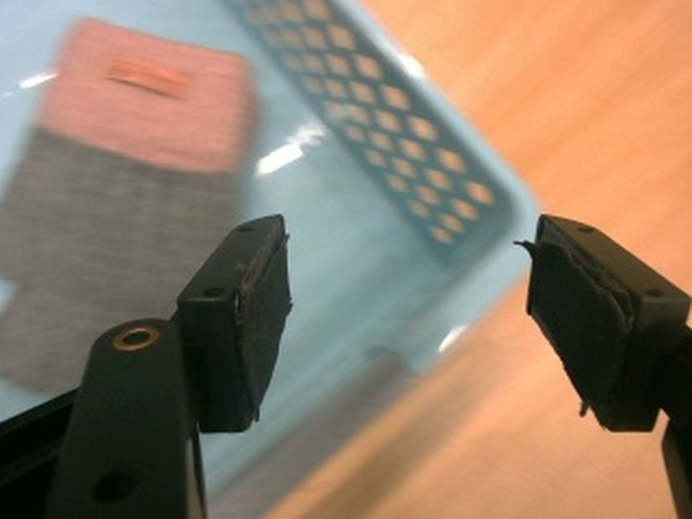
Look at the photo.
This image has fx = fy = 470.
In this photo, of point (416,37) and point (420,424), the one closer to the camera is point (420,424).
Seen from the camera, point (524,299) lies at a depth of 22.0 cm.
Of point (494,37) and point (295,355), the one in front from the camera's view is point (295,355).
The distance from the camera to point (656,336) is 7.1 cm.
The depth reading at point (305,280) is 21.7 cm.
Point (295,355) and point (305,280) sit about 3.4 cm from each other.
